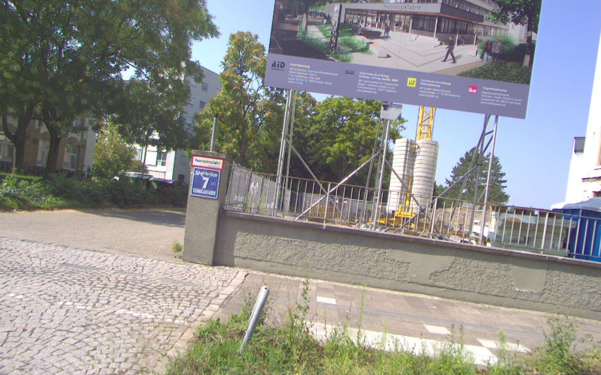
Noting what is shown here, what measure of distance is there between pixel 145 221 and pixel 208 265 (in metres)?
6.99

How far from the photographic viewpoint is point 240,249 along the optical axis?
7.23 meters

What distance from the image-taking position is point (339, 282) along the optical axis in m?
7.03

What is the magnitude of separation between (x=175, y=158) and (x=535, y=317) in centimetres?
6215

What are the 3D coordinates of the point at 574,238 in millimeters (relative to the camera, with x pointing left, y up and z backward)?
(-5601, -1020, -8199)

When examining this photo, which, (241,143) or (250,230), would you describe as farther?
(241,143)

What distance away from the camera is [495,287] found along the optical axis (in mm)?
6995

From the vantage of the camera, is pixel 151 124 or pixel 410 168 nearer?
pixel 151 124

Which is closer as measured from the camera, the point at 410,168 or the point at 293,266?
the point at 293,266

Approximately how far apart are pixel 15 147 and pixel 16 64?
1590 cm

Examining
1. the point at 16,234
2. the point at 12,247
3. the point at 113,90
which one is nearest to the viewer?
the point at 12,247

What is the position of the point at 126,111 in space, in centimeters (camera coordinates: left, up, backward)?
(751, 312, -1731)

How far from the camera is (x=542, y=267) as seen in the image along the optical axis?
6.95 m

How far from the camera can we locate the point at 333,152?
32.8 m

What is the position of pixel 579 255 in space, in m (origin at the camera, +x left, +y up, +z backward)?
(-5.49, -1.29, -7.88)

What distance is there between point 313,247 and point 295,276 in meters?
0.59

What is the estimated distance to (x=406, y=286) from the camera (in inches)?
279

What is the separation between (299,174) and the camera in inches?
1895

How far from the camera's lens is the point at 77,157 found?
3574cm

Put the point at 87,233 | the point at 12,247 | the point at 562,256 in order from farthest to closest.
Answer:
the point at 87,233, the point at 562,256, the point at 12,247

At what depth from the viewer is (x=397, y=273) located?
23.2 feet

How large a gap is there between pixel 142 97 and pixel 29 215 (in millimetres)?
8956

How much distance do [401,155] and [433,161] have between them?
85.7 inches
